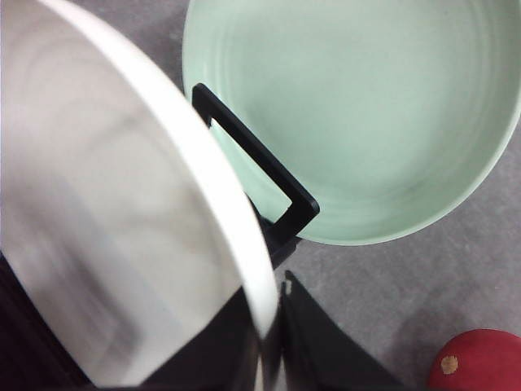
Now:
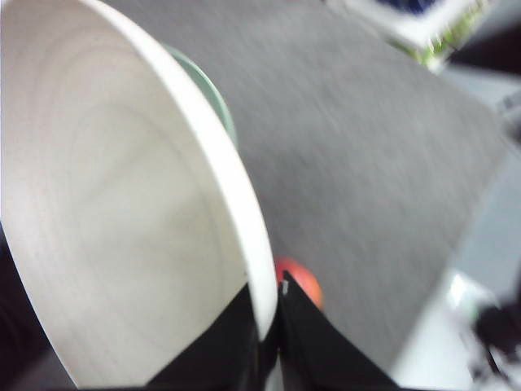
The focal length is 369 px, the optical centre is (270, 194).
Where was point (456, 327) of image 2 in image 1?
out of view
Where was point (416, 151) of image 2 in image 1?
out of view
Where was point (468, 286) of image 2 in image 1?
out of view
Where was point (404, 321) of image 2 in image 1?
out of view
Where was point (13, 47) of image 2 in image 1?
out of view
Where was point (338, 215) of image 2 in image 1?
out of view
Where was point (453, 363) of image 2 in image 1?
out of view
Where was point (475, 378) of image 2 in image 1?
out of view
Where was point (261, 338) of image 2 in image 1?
on the gripper
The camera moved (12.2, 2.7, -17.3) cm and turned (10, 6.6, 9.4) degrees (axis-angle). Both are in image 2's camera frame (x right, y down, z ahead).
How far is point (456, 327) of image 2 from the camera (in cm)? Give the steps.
Match in image 1: out of view, so can't triangulate
Depth by eye ≈ 46.4 cm
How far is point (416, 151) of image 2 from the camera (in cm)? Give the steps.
Match in image 1: out of view, so can't triangulate
Depth by eye ≈ 61.2 cm
